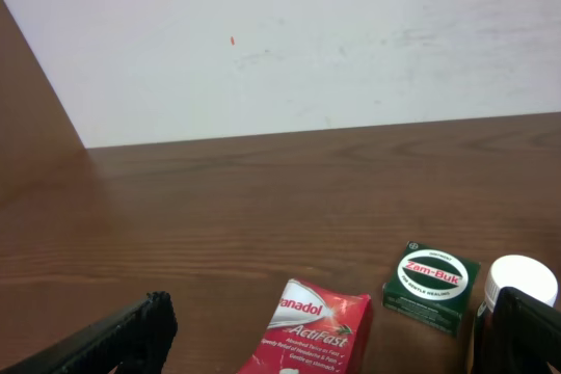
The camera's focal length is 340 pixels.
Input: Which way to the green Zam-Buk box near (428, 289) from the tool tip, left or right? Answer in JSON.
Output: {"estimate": "right"}
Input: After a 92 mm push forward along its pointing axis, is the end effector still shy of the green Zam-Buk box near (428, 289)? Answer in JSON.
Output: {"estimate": true}
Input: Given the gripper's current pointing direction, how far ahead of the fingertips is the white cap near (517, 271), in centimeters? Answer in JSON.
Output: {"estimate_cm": 6.1}
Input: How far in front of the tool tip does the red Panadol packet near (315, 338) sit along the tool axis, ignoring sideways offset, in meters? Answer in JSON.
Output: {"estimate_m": 0.089}
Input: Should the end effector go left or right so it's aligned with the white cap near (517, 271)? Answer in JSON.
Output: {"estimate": "right"}
